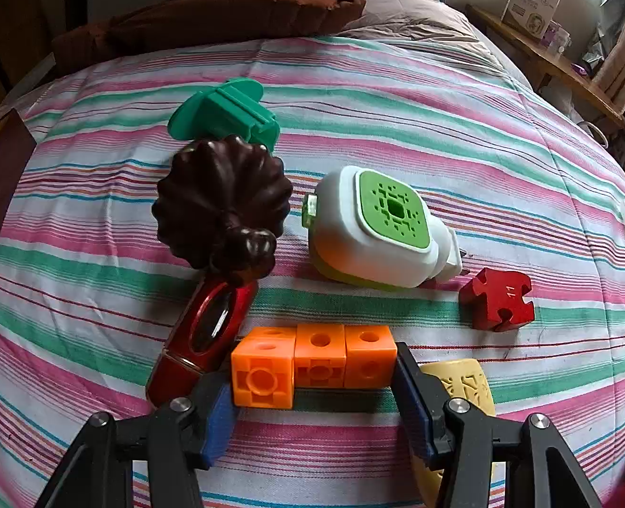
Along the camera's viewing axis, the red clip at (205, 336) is 107mm out.
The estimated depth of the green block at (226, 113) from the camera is 157mm.
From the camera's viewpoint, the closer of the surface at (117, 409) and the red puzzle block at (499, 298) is the surface at (117, 409).
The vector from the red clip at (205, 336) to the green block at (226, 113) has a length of 129mm.
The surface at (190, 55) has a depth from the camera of 253mm.
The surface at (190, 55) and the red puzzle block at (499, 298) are 365mm apart.
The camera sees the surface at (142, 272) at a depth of 138mm.
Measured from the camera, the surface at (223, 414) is 80mm away.
